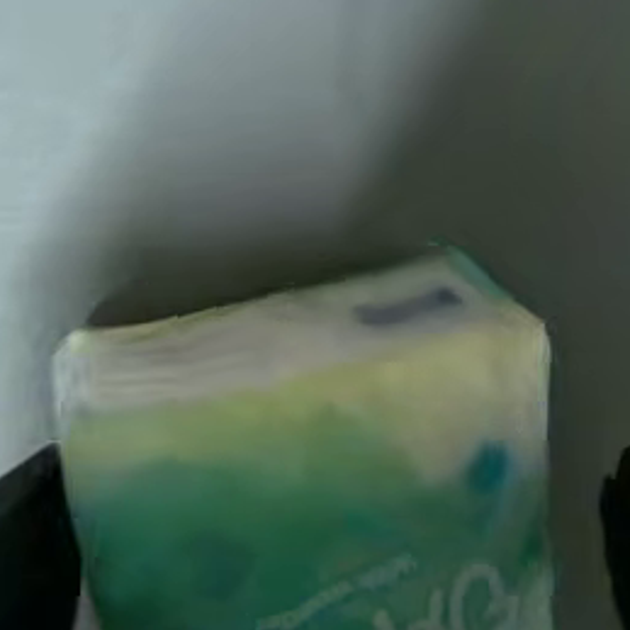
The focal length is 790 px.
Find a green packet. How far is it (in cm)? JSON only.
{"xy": [302, 426], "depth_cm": 7.5}
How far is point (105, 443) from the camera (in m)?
0.075
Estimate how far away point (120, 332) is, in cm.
9.4
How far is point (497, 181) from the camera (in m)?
0.108
